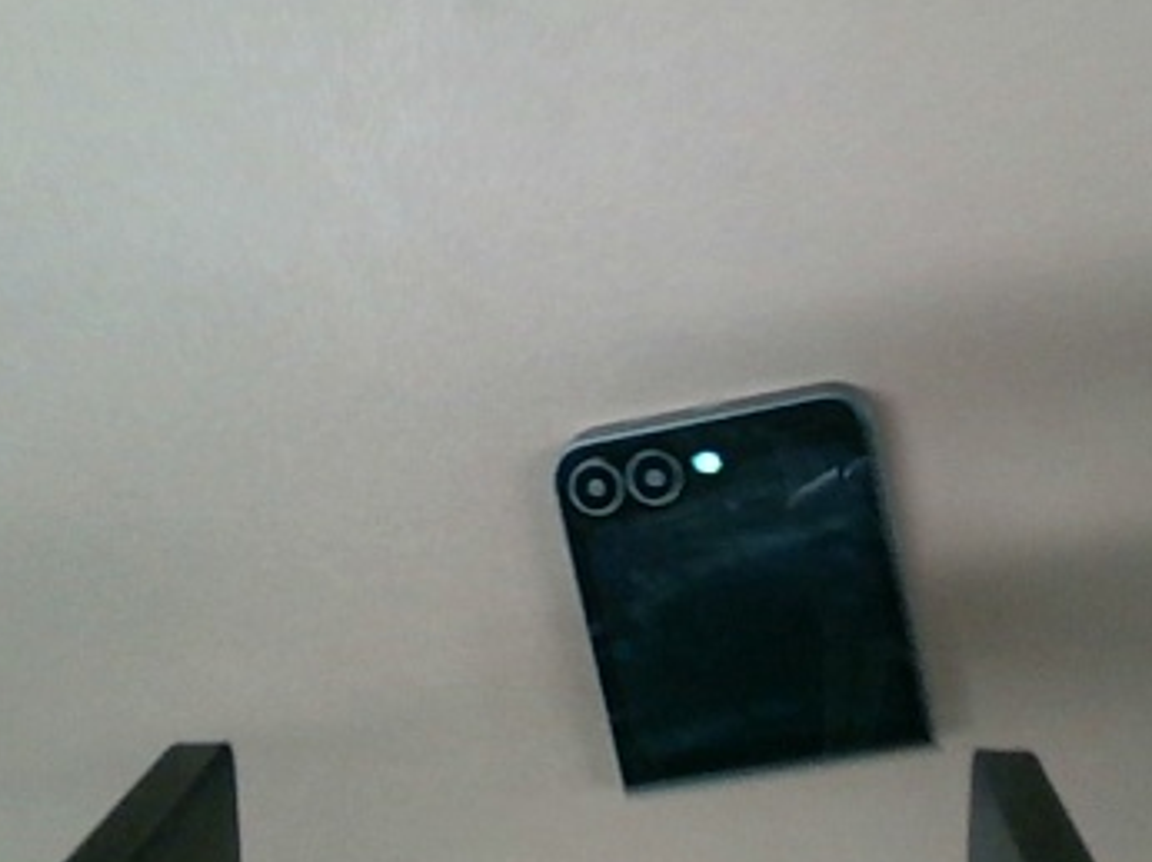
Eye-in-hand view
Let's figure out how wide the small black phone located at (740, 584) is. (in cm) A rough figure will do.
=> About 7 cm
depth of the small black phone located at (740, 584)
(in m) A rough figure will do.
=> About 0.29 m
